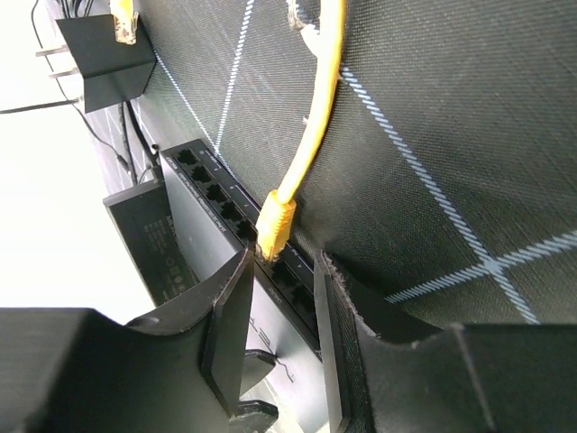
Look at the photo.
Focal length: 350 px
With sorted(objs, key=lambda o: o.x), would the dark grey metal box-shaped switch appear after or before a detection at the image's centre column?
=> before
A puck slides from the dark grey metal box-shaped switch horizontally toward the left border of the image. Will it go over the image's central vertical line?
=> no
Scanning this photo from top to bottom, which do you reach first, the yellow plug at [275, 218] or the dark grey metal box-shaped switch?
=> the dark grey metal box-shaped switch
